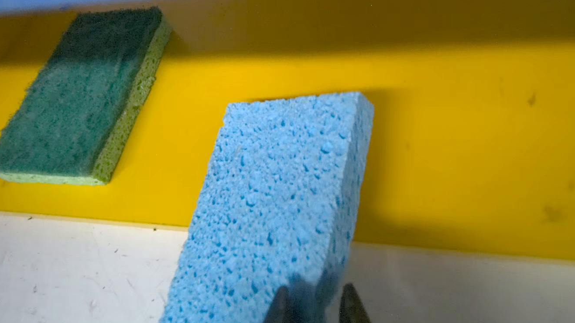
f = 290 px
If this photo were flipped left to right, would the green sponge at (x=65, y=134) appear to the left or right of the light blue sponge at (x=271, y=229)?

Right

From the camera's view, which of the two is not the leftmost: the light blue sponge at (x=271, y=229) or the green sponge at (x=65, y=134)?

The light blue sponge

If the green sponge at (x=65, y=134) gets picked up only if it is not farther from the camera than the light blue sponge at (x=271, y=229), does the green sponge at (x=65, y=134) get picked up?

No

